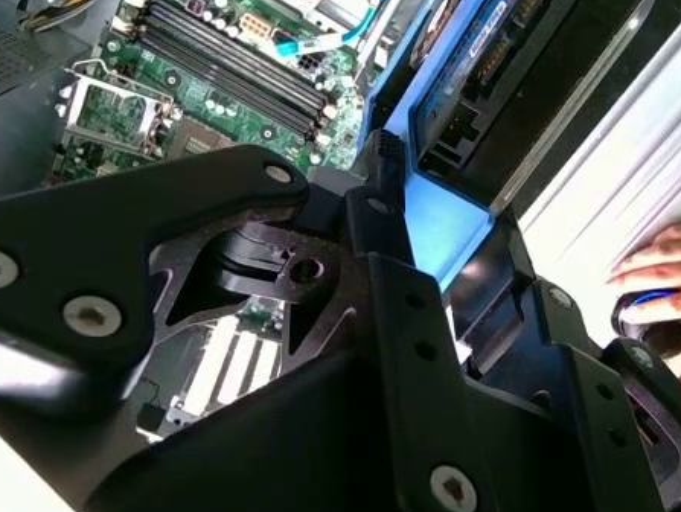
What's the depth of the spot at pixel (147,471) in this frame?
About 6.2 centimeters.

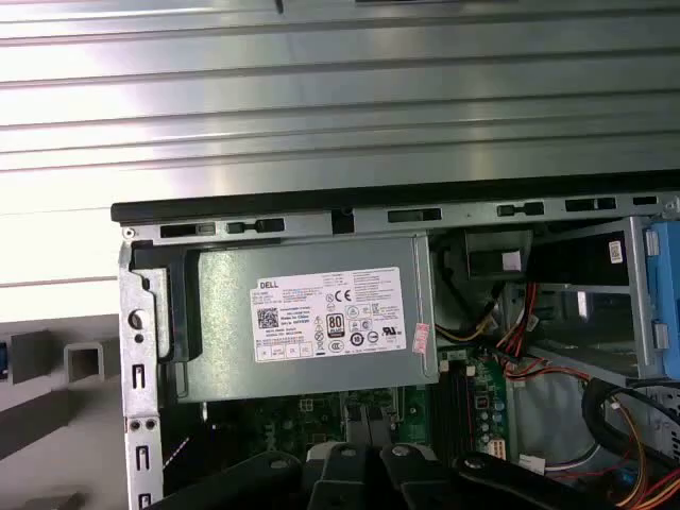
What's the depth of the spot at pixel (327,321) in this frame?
About 21.5 centimeters.

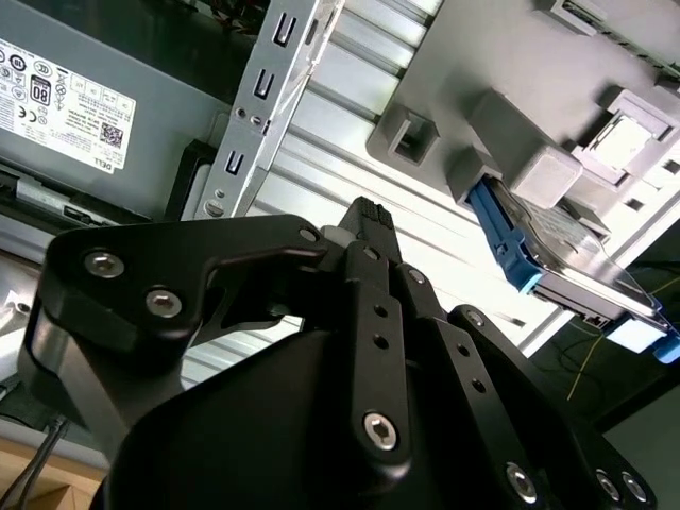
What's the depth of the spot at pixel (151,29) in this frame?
About 29.4 centimeters.

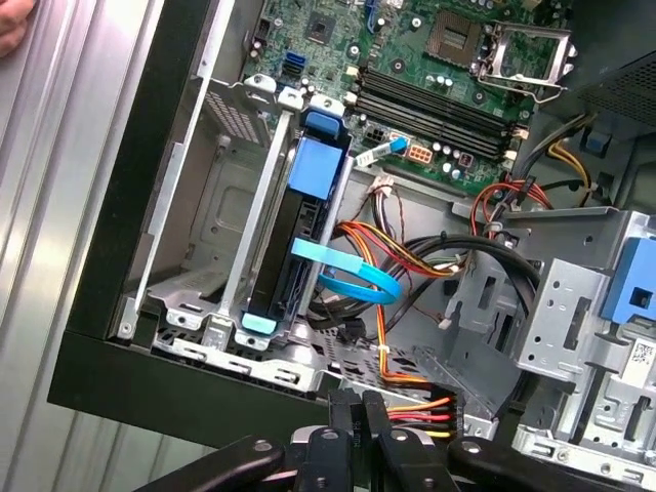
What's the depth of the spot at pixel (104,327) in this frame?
About 18.3 centimeters.

